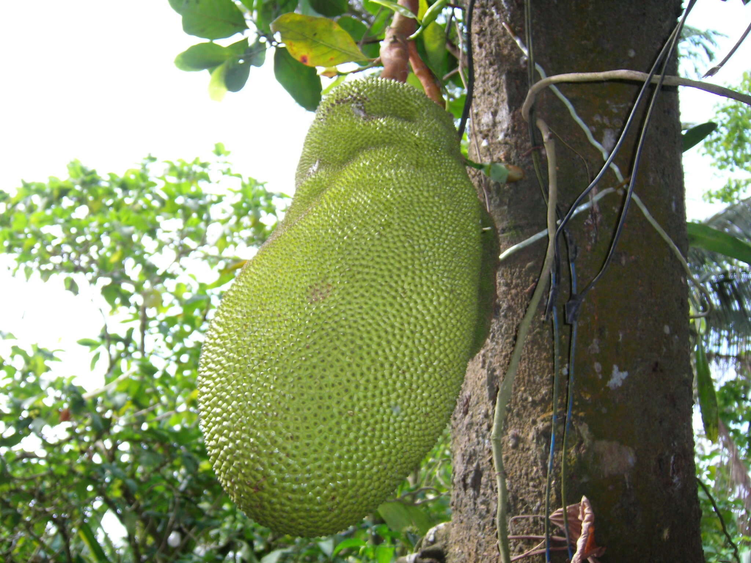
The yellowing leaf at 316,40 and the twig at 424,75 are 127 mm apart.
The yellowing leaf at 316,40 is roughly 55 mm across.
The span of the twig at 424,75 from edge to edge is 18 mm.
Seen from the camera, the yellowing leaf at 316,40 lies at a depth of 793 mm.
